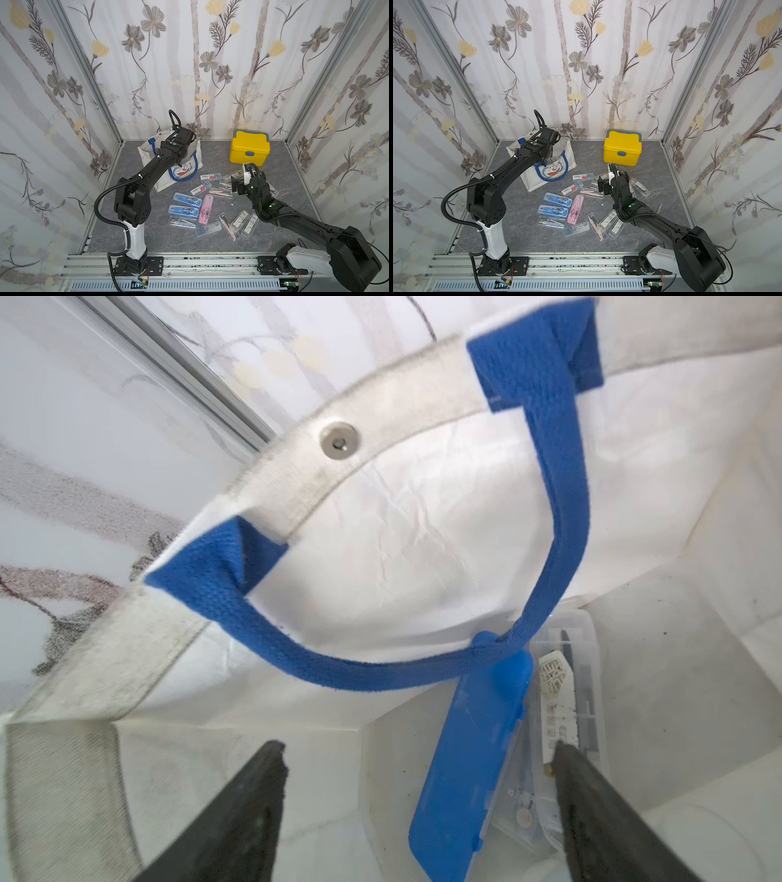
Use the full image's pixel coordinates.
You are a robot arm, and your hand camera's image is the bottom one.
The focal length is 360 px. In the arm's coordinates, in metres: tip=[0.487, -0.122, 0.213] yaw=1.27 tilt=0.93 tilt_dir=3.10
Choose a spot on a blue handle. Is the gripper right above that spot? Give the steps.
Blue handle: at (558, 503)
Where the gripper would land: (501, 740)
Gap right in the image ≈ 0.048 m
Gap up in the image ≈ 0.087 m
Image right, in the arm's axes = (cos(yaw), sin(yaw)) = (cos(1.27), sin(1.27)) = (0.296, 0.955)
Image up, in the arm's axes = (-sin(yaw), cos(yaw)) = (-0.955, 0.296)
Move = gap right × image right + gap up × image up = 0.048 × (0.296, 0.955) + 0.087 × (-0.955, 0.296) = (-0.069, 0.072) m
New position = tip + move = (0.487, -0.122) + (-0.069, 0.072) = (0.418, -0.050) m
Distance to move = √((-0.069)² + 0.072²) = 0.100 m
Lined up (within 0.02 m)? 0.100 ≥ 0.02, so no
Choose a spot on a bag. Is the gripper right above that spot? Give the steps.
Bag: at (453, 525)
Where the gripper would land: (501, 740)
Gap right in the image ≈ -0.003 m
Gap up in the image ≈ 0.100 m
Image right, in the arm's axes = (cos(yaw), sin(yaw)) = (cos(1.27), sin(1.27)) = (0.296, 0.955)
Image up, in the arm's axes = (-sin(yaw), cos(yaw)) = (-0.955, 0.296)
Move = gap right × image right + gap up × image up = -0.003 × (0.296, 0.955) + 0.100 × (-0.955, 0.296) = (-0.096, 0.027) m
New position = tip + move = (0.487, -0.122) + (-0.096, 0.027) = (0.391, -0.095) m
Distance to move = √((-0.096)² + 0.027²) = 0.100 m
Lined up (within 0.02 m)? 0.100 ≥ 0.02, so no
